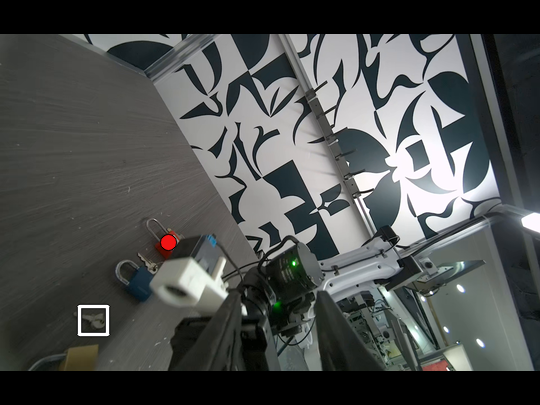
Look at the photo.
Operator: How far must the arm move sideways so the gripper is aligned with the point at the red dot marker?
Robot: 20 centimeters left.
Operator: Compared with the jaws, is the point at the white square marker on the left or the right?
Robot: Left.
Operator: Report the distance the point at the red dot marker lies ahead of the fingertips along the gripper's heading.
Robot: Approx. 22 centimeters.
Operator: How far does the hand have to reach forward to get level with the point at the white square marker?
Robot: Approx. 8 centimeters.
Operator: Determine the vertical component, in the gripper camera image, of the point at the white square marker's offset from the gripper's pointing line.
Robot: 14 centimeters down.
